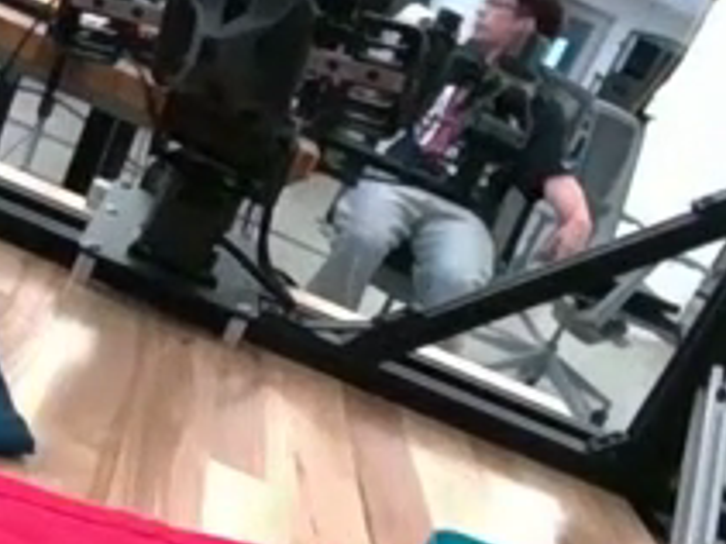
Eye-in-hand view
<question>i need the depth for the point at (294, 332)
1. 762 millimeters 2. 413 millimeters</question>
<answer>1</answer>
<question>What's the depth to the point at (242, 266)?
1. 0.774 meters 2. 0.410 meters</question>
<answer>1</answer>
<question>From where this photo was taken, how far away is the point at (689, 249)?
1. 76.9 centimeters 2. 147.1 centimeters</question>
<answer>1</answer>
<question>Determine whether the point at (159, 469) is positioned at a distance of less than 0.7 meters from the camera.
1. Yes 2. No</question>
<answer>1</answer>
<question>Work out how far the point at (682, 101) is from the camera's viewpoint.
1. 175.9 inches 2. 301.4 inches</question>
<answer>1</answer>
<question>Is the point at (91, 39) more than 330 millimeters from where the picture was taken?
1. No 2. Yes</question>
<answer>2</answer>
